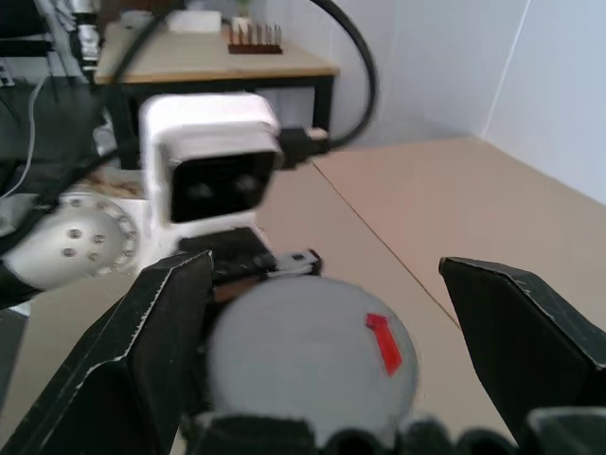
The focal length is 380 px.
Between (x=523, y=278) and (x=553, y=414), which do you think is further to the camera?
(x=523, y=278)

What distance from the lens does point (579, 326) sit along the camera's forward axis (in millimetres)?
63

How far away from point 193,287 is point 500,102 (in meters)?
0.825

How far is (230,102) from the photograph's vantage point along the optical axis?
0.451 ft

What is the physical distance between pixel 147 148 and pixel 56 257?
11.7 centimetres

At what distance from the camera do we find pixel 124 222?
22.3 cm

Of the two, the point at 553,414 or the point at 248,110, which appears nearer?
the point at 553,414

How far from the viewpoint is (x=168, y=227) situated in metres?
0.157

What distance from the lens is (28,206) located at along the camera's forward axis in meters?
0.191

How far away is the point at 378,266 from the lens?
0.439 metres

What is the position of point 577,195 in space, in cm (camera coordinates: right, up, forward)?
(45.3, 5.2, 61.1)

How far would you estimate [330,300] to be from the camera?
0.106 metres

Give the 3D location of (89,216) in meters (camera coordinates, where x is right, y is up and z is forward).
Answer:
(-0.119, 0.006, 0.211)

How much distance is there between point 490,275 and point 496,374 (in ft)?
0.069

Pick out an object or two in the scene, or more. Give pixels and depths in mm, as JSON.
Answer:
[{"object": "lid", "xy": [308, 360], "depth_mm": 89}]

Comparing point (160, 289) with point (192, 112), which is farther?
point (192, 112)

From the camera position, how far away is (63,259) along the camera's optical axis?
8.23 inches

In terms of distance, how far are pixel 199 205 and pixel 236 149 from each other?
32 mm
